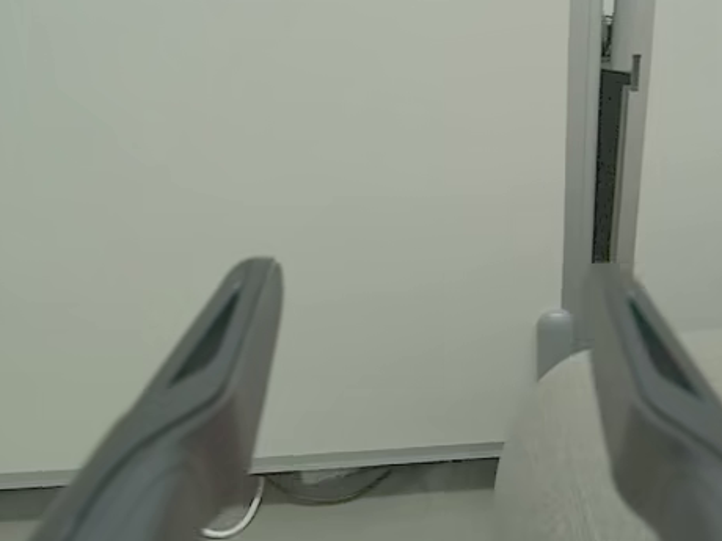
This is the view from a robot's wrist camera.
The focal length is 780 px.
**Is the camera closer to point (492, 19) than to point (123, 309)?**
Yes.

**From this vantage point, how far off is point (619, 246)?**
Approximately 76 cm.

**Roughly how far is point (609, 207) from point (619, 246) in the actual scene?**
Approximately 4 cm.

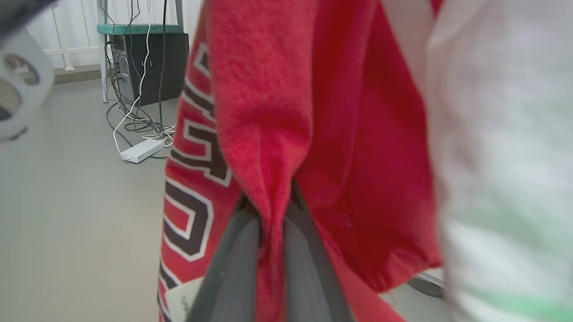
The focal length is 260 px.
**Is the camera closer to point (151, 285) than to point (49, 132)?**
Yes.

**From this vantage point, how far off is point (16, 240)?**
Approximately 71 cm.

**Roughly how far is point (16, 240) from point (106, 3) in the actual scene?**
Approximately 133 cm.

